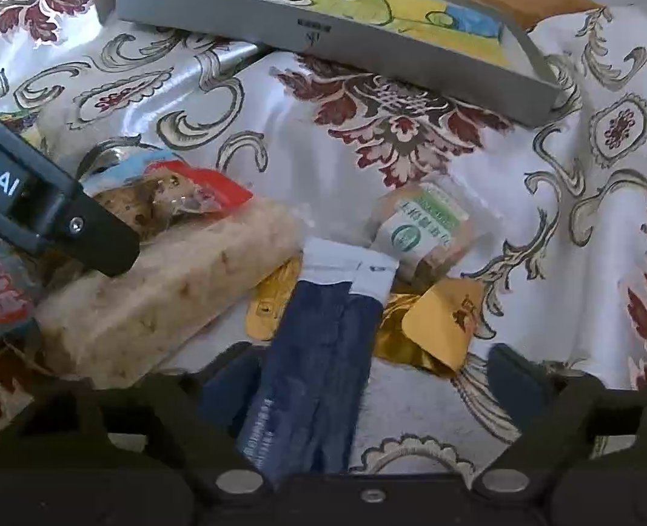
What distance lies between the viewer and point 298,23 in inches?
10.98

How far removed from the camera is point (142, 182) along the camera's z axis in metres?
0.188

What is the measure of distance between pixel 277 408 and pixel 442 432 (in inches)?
2.40

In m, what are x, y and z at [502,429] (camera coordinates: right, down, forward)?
(0.067, 0.065, 0.157)

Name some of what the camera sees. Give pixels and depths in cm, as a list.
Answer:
- navy sachet (307, 369): 15.3 cm

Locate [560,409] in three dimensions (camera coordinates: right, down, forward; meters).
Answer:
(0.043, 0.028, 0.072)

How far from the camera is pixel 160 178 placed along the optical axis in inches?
7.59

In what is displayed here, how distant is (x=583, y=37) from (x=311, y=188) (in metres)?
0.327

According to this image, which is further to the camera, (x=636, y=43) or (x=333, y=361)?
(x=636, y=43)

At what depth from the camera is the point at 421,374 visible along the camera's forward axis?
6.87 inches

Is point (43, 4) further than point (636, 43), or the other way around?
point (636, 43)

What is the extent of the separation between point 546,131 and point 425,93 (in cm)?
9.4

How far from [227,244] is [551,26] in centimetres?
40.5

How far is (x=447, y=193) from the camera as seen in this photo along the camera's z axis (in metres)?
0.232

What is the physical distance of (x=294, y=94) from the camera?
273mm

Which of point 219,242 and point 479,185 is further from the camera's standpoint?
point 479,185

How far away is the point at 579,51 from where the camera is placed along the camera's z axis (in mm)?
342

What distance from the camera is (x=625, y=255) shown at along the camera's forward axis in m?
0.200
